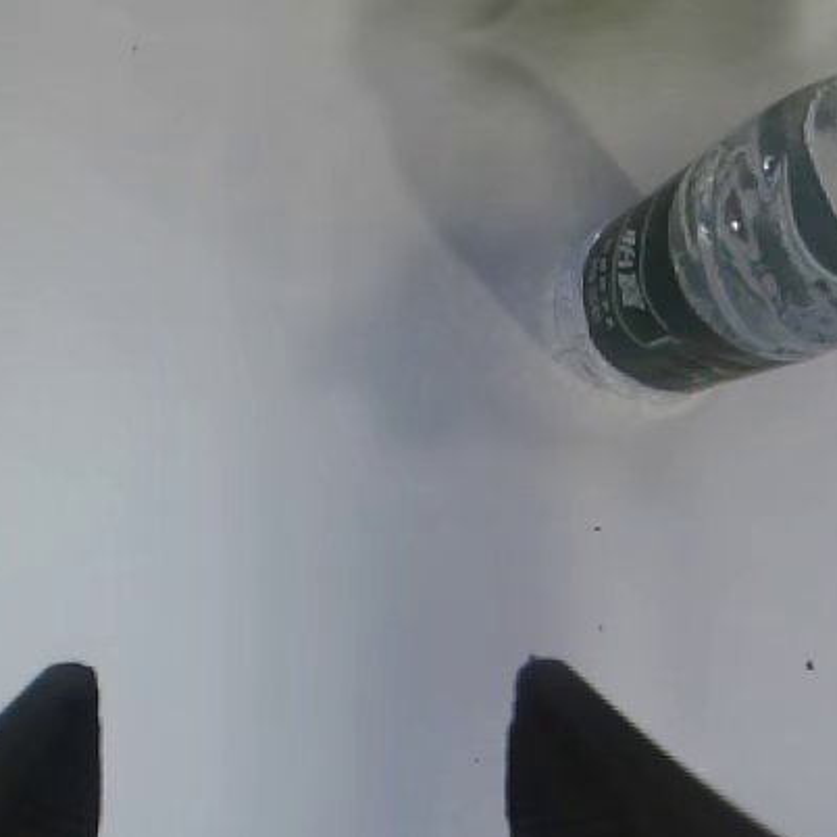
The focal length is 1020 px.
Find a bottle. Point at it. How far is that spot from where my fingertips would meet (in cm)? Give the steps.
Where the fingertips would meet: pixel (305, 735), depth ≈ 12.0 cm
Bottle: pixel (800, 240), depth ≈ 22.2 cm
Forward = object depth - fingertip depth = 22.2 - 12.0 = 10.2 cm
Right of the fingertips ≈ 10.8 cm
Down from the fingertips ≈ -8.0 cm
Straight-line distance = sqrt(forward^2 + right^2 + down^2) = sqrt(10.2^2 + 10.8^2 + (-8.0)^2) = 16.9 cm
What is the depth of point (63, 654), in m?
0.31
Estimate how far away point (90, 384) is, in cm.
31.9
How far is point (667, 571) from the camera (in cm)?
33.8
